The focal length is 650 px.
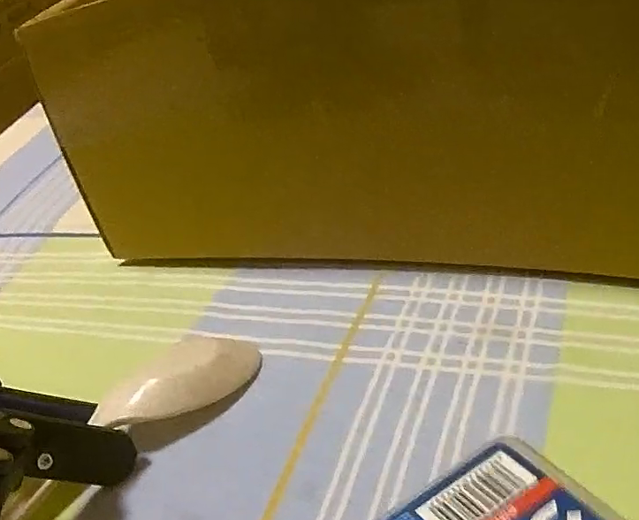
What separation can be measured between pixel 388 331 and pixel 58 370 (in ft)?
0.462

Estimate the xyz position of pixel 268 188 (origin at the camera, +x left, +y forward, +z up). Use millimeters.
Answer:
(20, 258, 28)

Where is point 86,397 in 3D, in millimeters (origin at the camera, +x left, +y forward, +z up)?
(93, 247, -49)

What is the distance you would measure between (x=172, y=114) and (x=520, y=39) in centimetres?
13.0

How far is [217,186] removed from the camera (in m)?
0.265

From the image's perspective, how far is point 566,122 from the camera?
7.77 inches

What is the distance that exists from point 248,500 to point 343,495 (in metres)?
0.029

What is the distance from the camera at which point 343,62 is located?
212 mm

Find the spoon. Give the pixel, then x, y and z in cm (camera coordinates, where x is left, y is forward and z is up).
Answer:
[178,380], at (4.8, 21.7, -3.8)

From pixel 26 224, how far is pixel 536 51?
0.322 m

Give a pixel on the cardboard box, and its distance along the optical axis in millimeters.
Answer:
(495, 138), 211 millimeters

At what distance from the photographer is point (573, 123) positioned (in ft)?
0.645

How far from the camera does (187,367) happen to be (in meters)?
0.220

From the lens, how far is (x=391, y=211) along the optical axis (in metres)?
0.245

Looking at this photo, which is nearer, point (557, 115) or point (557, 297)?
point (557, 115)

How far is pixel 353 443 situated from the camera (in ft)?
0.649

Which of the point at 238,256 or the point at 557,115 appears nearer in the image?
the point at 557,115

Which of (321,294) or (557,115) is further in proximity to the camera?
(321,294)

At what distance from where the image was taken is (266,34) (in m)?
0.214
